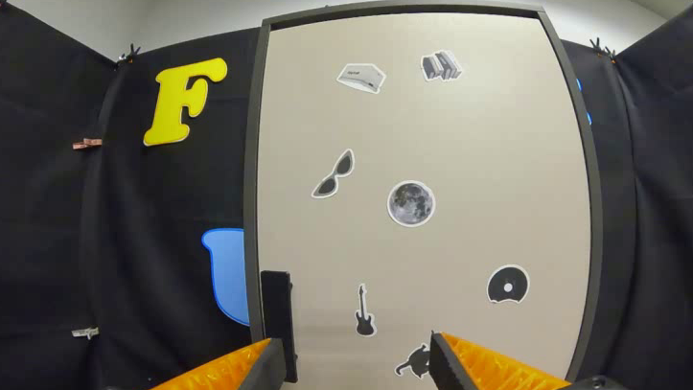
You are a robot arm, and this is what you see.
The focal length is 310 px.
Report the depth value at the surface at (x=226, y=10). In centimeters, please. A rough figure will do. Say it as you would aloud.
One hundred five centimetres.

Report the depth value at the surface at (x=450, y=130). In centimeters, please. A rough figure will do. Say it as you would aloud.
Thirty centimetres.

Report the depth value at the surface at (x=358, y=306). In centimeters, please. A rough figure will do. Say it as you would aloud.
Twenty-nine centimetres.

Report the depth value at the surface at (x=577, y=281). In centimeters, please. A rough figure will do. Say it as you would aloud.
Twenty-five centimetres.

Report the depth value at the surface at (x=562, y=69). In centimeters, please. A rough figure will do. Say it as you would aloud.
Twenty-nine centimetres.

Report the depth value at the surface at (x=255, y=271). In centimeters, please. A rough figure will do. Say it as you would aloud.
Thirty-two centimetres.

